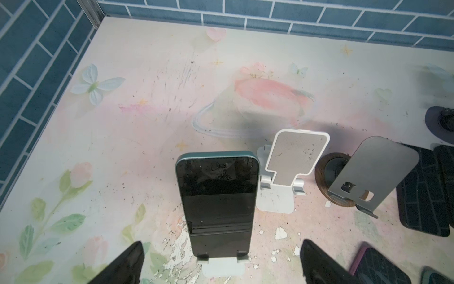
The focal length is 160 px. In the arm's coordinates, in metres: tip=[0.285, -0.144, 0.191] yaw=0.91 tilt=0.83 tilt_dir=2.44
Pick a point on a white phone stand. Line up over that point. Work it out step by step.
White phone stand: at (222, 267)
Going straight down, the gripper lands at: (218, 231)
Error right in the picture ~ 0.008 m
Error up in the picture ~ -0.052 m
Picture right, in the arm's axes = (cos(yaw), sin(yaw)) = (cos(0.91), sin(0.91)) = (0.614, 0.790)
Picture up, in the arm's axes = (-sin(yaw), cos(yaw)) = (-0.790, 0.614)
Move = error right * picture right + error up * picture up = 0.008 * (0.614, 0.790) + (-0.052) * (-0.790, 0.614) = (0.046, -0.026) m
New position = tip + move = (0.285, -0.144) + (0.046, -0.026) = (0.331, -0.170) m
Length of the move = sqrt(0.046**2 + (-0.026)**2) = 0.053 m
Lined up before moving (within 0.02 m)? 0.053 >= 0.02, so no
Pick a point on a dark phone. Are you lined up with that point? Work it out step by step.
Dark phone: at (217, 204)
Going straight down, the gripper lands at: (218, 231)
Error right in the picture ~ -0.002 m
Error up in the picture ~ 0.024 m
Picture right, in the arm's axes = (cos(yaw), sin(yaw)) = (cos(0.91), sin(0.91)) = (0.614, 0.790)
Picture up, in the arm's axes = (-sin(yaw), cos(yaw)) = (-0.790, 0.614)
Move = error right * picture right + error up * picture up = -0.002 * (0.614, 0.790) + 0.024 * (-0.790, 0.614) = (-0.020, 0.013) m
New position = tip + move = (0.285, -0.144) + (-0.020, 0.013) = (0.265, -0.131) m
Length of the move = sqrt((-0.020)**2 + 0.013**2) = 0.024 m
Lined up (within 0.02 m)? 0.024 >= 0.02, so no
